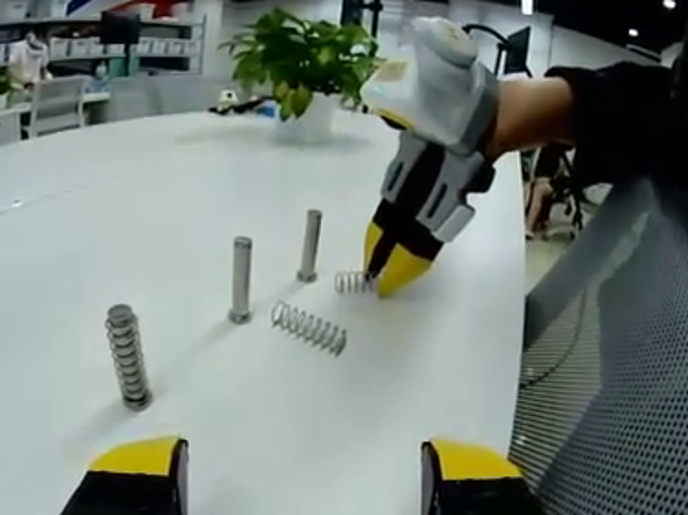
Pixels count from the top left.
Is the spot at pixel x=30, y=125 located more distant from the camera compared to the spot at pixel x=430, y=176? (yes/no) Yes
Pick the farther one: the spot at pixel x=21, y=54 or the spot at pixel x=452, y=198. The spot at pixel x=21, y=54
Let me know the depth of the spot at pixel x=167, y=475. ~3.1 inches
